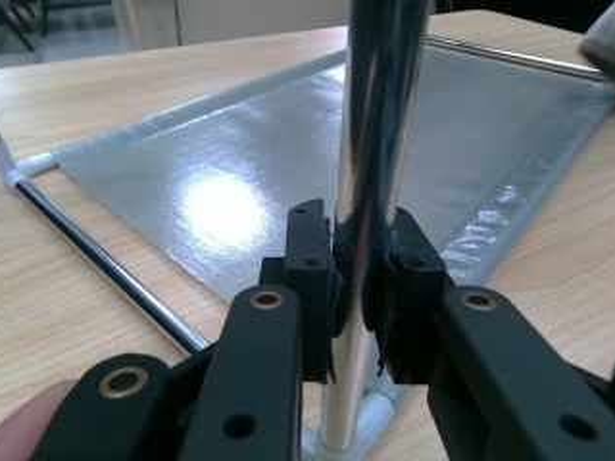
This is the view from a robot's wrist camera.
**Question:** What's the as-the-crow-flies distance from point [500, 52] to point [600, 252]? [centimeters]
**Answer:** 33.0 cm

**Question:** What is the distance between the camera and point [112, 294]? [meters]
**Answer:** 0.193 m

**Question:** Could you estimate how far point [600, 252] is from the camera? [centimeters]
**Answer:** 22.1 cm

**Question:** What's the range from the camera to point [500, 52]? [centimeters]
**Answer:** 46.7 cm

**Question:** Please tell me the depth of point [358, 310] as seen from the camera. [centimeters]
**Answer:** 9.0 cm

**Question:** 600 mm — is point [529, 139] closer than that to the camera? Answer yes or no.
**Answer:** Yes

